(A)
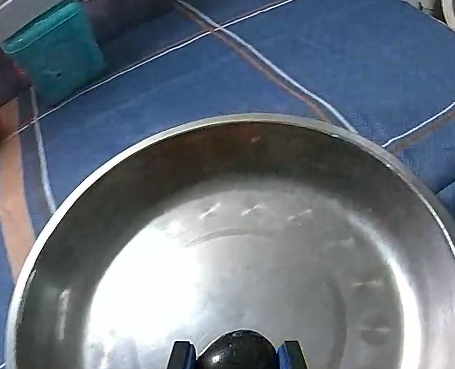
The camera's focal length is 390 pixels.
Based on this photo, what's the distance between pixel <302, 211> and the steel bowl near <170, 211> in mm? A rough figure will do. Looks like 79 millimeters.
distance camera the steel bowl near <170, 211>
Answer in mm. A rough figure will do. 234 millimeters or so.
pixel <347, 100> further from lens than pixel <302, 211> yep
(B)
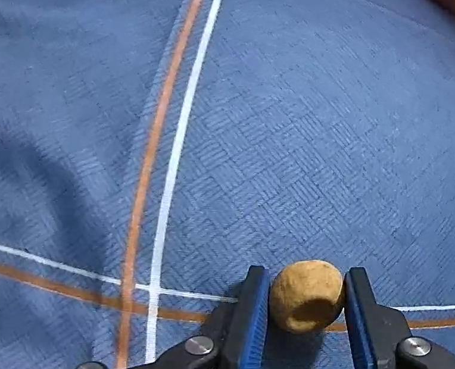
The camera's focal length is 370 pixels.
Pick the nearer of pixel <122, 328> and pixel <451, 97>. I'd say pixel <122, 328>.
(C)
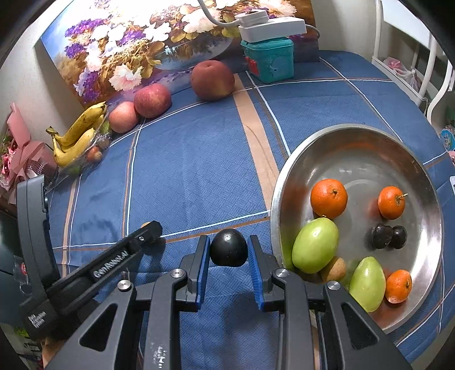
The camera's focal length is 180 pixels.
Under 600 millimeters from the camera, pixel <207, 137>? yep
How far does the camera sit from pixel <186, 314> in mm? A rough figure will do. Roughly 154 millimeters.
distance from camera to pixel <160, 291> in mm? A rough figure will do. Roughly 64 millimeters from the viewpoint.
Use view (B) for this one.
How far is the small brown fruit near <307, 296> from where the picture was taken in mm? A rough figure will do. 107 millimeters, roughly.
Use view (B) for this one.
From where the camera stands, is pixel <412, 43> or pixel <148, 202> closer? Should be pixel <148, 202>.
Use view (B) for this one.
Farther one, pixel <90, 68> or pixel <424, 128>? Pixel <424, 128>.
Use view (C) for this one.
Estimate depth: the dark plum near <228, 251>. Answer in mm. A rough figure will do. Somewhere near 109 millimeters.
